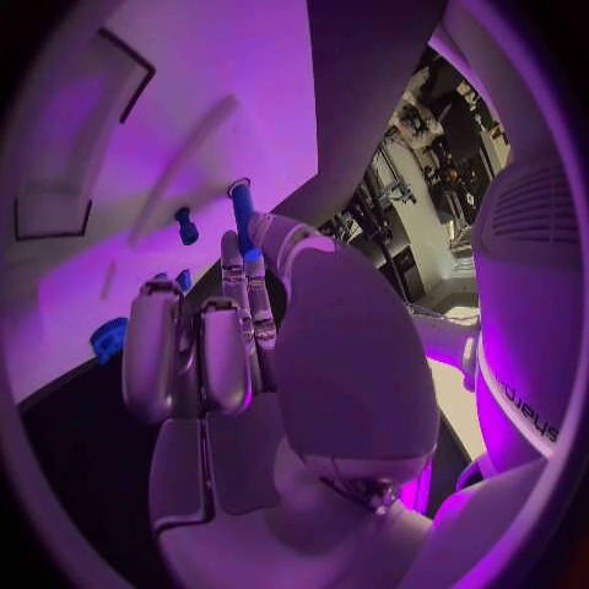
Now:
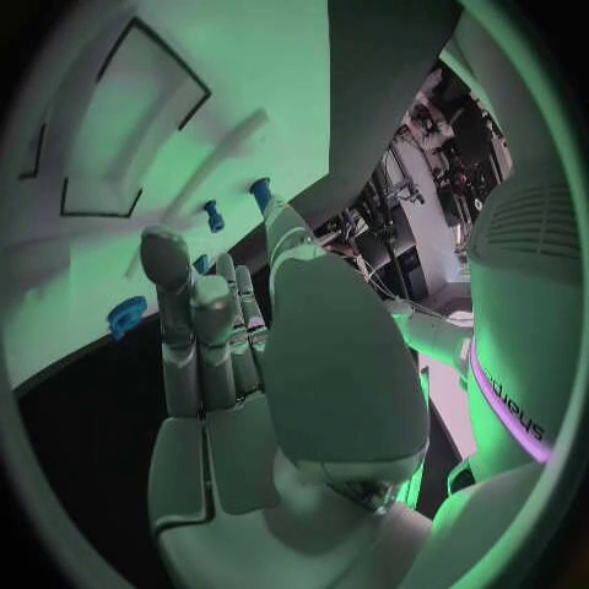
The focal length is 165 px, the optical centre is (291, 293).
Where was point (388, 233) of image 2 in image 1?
[383, 235]
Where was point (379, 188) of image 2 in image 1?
[372, 190]
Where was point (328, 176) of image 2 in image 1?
[318, 175]
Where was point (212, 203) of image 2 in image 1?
[184, 210]
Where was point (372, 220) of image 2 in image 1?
[366, 222]
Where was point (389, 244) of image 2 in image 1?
[384, 246]
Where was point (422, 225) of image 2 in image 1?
[415, 224]
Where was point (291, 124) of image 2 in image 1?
[270, 113]
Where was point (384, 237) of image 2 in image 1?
[379, 239]
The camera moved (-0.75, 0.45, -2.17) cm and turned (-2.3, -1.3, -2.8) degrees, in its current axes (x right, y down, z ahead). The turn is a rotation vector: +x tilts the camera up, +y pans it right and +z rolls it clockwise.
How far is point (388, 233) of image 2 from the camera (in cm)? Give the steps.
Match in image 1: (383, 235)
Lens distortion: too large to triangulate
Depth by eye ≈ 55.2 cm
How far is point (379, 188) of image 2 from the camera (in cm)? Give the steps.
Match in image 1: (372, 190)
Lens distortion: too large to triangulate
Depth by eye ≈ 50.0 cm
